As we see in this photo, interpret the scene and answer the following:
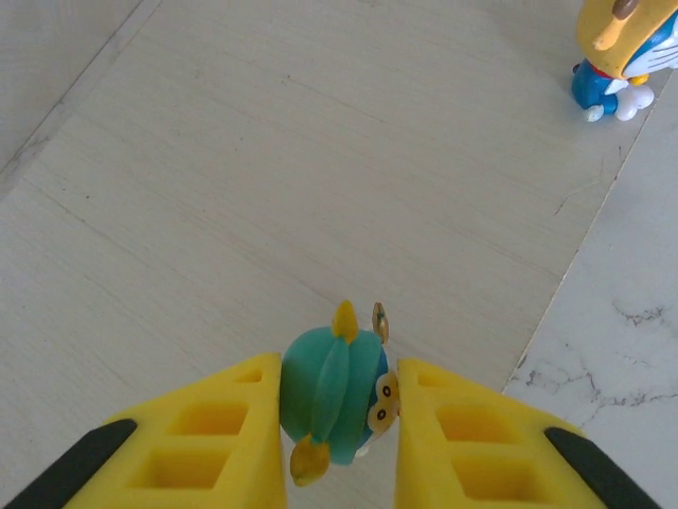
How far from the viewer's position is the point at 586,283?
0.593 ft

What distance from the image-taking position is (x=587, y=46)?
0.362 feet

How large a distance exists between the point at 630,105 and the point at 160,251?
0.532 ft

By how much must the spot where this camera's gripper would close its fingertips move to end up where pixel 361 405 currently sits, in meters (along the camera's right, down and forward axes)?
(0.004, 0.001, -0.012)

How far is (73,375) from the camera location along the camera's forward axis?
142 millimetres

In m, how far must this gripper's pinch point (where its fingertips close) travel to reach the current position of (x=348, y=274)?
0.045

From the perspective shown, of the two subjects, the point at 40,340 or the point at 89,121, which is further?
the point at 89,121

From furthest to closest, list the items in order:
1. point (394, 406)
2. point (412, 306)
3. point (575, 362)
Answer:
point (575, 362)
point (412, 306)
point (394, 406)

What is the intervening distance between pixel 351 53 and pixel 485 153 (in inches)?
2.58

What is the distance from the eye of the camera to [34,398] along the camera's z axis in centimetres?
14.2

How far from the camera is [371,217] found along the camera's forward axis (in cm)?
13.8

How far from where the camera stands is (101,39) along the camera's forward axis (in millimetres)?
274

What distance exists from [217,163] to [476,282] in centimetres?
10.1

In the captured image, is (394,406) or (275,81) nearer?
(394,406)

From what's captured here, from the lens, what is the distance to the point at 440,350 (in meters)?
0.122

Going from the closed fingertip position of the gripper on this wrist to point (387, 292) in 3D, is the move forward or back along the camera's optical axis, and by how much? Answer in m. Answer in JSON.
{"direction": "forward", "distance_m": 0.035}

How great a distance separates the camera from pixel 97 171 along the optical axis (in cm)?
16.5

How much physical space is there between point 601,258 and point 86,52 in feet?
1.065

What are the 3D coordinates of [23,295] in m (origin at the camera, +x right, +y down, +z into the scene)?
(-0.118, 0.016, 0.155)

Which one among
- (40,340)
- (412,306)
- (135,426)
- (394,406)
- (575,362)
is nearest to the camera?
(135,426)

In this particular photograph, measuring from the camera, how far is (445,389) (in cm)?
7.6

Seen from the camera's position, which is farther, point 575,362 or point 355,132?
point 575,362

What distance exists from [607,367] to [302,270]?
5.29 inches

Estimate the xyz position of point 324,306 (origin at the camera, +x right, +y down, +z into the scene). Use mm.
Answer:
(-4, 17, 132)

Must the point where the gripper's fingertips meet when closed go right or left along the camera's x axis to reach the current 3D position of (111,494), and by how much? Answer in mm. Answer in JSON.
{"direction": "left", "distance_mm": 28}

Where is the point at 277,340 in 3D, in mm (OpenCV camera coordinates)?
(-19, 28, 132)

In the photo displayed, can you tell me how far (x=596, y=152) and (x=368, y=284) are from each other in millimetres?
84
